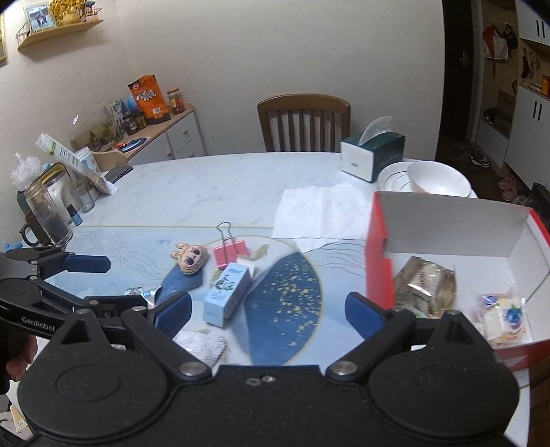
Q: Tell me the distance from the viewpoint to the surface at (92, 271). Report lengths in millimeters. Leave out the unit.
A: 226
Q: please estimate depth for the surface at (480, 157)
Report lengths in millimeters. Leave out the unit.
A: 1898
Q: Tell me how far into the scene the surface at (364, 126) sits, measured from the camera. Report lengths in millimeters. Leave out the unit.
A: 1149
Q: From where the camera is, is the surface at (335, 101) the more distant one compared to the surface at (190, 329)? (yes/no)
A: Yes.
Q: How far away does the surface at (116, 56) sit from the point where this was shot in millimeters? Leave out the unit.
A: 947
